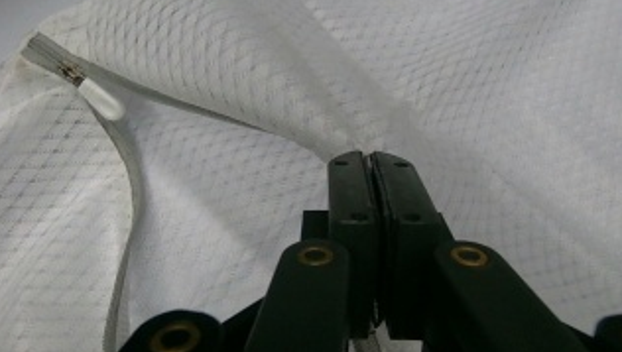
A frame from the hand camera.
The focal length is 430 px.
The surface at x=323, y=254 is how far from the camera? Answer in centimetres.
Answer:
7.5 centimetres.
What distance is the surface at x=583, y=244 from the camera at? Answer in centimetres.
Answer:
17.2 centimetres.
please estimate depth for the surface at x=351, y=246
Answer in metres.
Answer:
0.081 metres.
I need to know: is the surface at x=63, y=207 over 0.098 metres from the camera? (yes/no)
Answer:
Yes.
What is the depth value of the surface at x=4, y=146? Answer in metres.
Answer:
0.184 metres.
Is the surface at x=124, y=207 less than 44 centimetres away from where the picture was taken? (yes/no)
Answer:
Yes.
